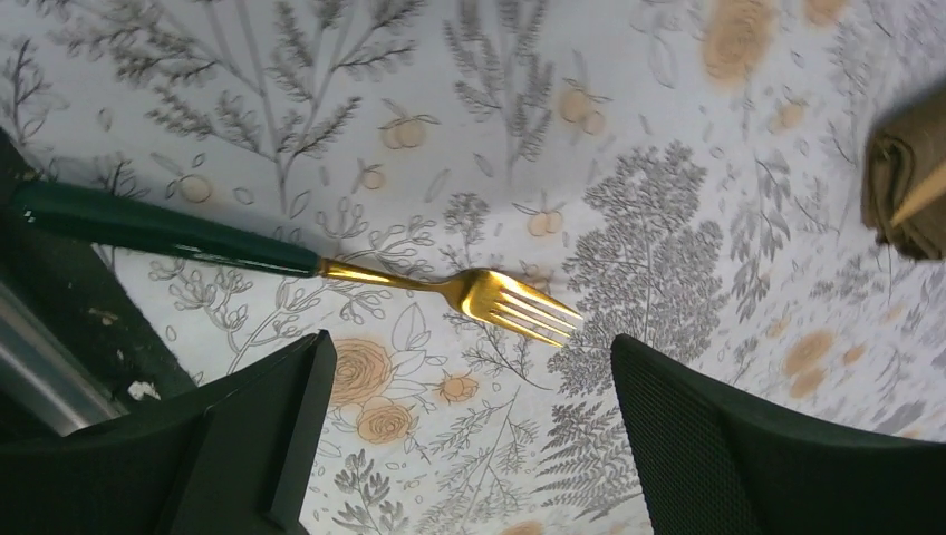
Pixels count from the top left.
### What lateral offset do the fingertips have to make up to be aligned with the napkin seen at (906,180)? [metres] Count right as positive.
0.204

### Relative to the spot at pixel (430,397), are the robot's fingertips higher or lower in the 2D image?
higher

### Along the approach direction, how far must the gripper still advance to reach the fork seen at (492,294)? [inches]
1.7

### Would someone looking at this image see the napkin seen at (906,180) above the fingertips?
yes

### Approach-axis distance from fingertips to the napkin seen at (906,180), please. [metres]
0.095

